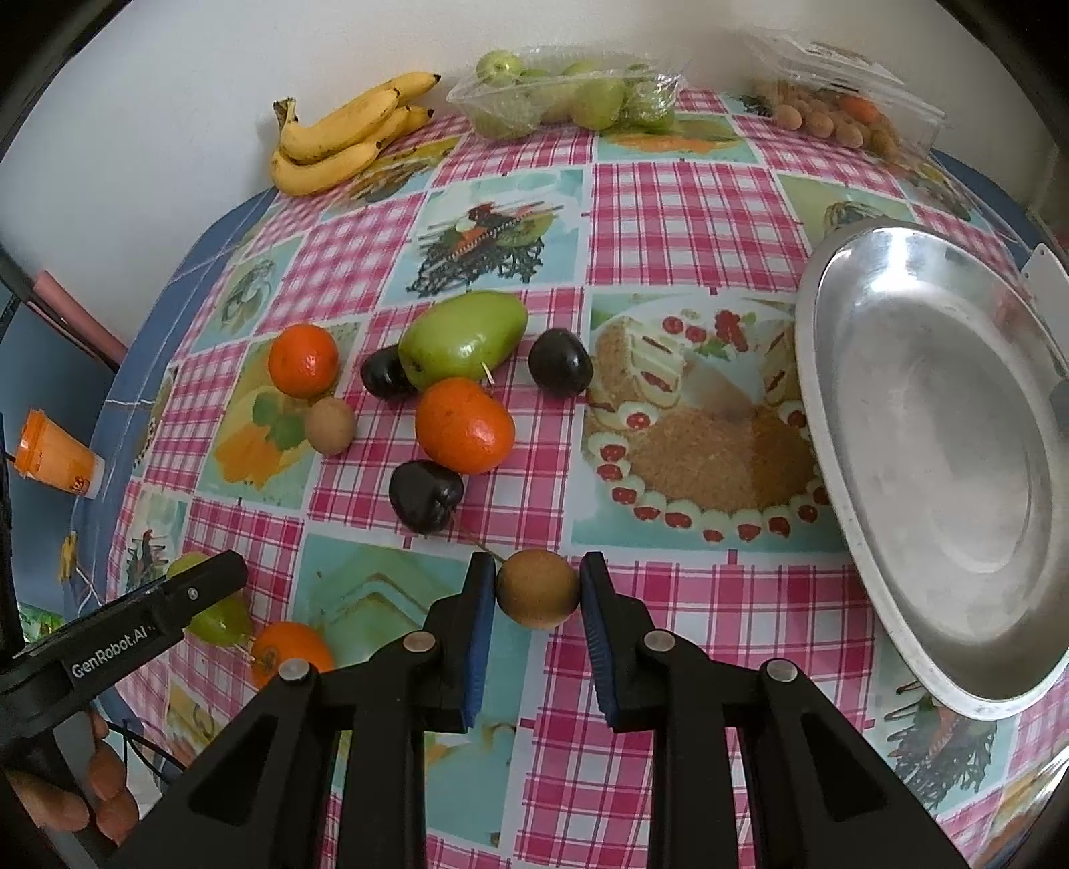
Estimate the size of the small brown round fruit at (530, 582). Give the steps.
Real size: about 2.4 cm
Edge pixels: (507, 559), (566, 618)
Size in the image = sqrt((566 - 507)^2 + (618 - 559)^2) = 83 px
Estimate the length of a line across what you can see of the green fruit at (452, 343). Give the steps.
Real size: about 5.6 cm
Edge pixels: (401, 362), (527, 316)
Size in the image = sqrt((527 - 401)^2 + (362 - 316)^2) = 134 px
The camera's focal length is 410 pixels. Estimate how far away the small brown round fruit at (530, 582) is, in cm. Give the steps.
Distance from the camera = focal length * real size / size in the image = 410 * 2.4 / 83 = 11.9 cm
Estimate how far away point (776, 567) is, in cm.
12.2
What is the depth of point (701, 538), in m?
0.133
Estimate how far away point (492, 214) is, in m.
0.228
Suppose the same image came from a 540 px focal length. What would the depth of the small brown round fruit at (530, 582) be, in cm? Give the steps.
Distance from the camera = focal length * real size / size in the image = 540 * 2.4 / 83 = 15.6 cm
